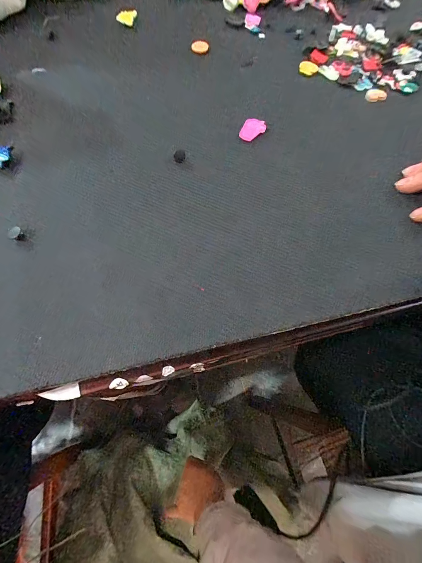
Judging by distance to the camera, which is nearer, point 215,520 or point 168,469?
point 215,520

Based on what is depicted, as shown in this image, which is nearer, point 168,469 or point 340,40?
point 340,40

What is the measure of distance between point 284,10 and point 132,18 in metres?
0.233

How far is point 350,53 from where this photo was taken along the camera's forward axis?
0.345 m

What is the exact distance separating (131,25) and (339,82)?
0.967ft

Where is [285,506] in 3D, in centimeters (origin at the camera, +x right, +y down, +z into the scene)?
(14.1, 42.7, 49.9)

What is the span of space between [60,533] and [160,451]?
0.713 ft

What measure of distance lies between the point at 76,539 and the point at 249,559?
1.374 ft

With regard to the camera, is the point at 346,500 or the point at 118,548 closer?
the point at 346,500

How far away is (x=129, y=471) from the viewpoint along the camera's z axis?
1.866ft

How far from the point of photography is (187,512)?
40.3 centimetres

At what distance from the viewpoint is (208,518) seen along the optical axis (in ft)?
1.115

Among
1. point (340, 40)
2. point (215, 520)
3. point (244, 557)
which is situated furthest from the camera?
point (340, 40)

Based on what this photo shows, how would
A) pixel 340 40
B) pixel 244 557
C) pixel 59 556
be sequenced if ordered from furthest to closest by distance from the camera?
pixel 59 556, pixel 340 40, pixel 244 557

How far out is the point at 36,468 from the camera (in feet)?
1.767

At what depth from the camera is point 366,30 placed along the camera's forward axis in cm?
36.9

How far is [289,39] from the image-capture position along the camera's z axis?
36.2cm

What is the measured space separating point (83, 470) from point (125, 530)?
141 mm

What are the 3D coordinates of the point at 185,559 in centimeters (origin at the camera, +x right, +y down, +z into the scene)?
(-4.7, 51.8, 49.0)

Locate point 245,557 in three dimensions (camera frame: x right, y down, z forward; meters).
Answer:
(0.035, 0.285, 0.272)

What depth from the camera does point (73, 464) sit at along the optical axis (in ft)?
1.837

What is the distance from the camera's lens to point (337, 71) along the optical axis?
329mm

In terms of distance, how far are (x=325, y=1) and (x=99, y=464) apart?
0.950 m
